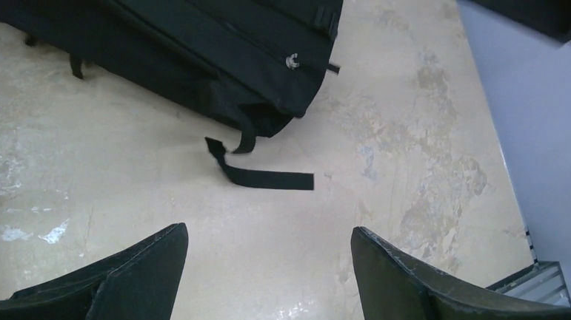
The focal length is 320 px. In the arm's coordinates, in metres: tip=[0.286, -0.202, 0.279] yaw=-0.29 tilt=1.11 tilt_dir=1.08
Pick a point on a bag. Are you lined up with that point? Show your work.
Bag: at (231, 55)
Where the gripper would land if lowered straight down: (193, 245)
Error right in the picture ~ 0.015 m
Error up in the picture ~ 0.209 m
Picture right, in the arm's axes = (cos(yaw), sin(yaw)) = (cos(-0.29), sin(-0.29)) = (0.958, -0.286)
Picture up, in the arm's axes = (-sin(yaw), cos(yaw)) = (0.286, 0.958)
Move = error right * picture right + error up * picture up = 0.015 * (0.958, -0.286) + 0.209 * (0.286, 0.958) = (0.074, 0.196) m
Target = tip + move = (0.286, -0.202) + (0.074, 0.196) = (0.360, -0.006) m
Distance to move = sqrt(0.074**2 + 0.196**2) = 0.210 m
Lined up (within 0.02 m)? 0.210 >= 0.02, so no
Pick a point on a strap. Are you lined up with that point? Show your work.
Strap: at (255, 179)
Where the gripper would land if lowered straight down: (193, 245)
Error right in the picture ~ 0.076 m
Error up in the picture ~ 0.092 m
Picture right, in the arm's axes = (cos(yaw), sin(yaw)) = (cos(-0.29), sin(-0.29)) = (0.958, -0.286)
Picture up, in the arm's axes = (-sin(yaw), cos(yaw)) = (0.286, 0.958)
Move = error right * picture right + error up * picture up = 0.076 * (0.958, -0.286) + 0.092 * (0.286, 0.958) = (0.099, 0.066) m
Target = tip + move = (0.286, -0.202) + (0.099, 0.066) = (0.385, -0.136) m
Distance to move = sqrt(0.099**2 + 0.066**2) = 0.119 m
Lined up (within 0.02 m)? 0.119 >= 0.02, so no
